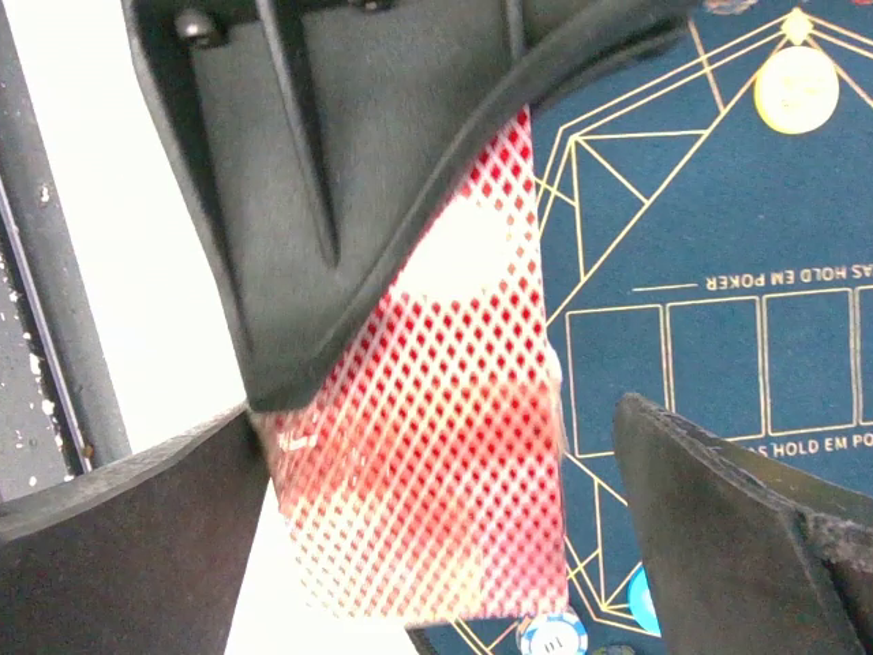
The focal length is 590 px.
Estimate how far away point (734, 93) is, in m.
0.354
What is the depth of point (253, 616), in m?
0.352
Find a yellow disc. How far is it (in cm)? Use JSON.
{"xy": [795, 88], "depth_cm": 35.6}
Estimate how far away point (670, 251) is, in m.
0.357
